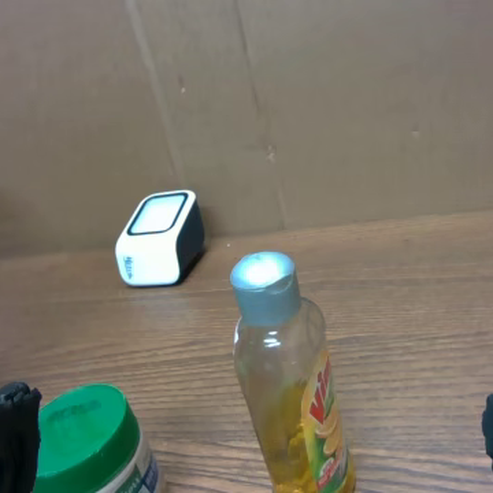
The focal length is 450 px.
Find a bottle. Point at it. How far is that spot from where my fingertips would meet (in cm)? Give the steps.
Where the fingertips would meet: pixel (271, 407), depth ~ 9.5 cm
Bottle: pixel (281, 354), depth ~ 21.0 cm
Ahead = object depth - fingertip depth = 21.0 - 9.5 = 11.5 cm
Right of the fingertips ~ 0.4 cm
Down from the fingertips ~ 1.7 cm
Straight-line distance = sqrt(ahead**2 + right**2 + down**2) = sqrt(11.5**2 + 0.4**2 + 1.7**2) = 11.6 cm
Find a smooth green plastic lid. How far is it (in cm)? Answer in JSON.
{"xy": [89, 429], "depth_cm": 25.1}
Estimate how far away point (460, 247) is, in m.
0.514
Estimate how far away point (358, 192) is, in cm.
61.5
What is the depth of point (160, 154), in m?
0.657
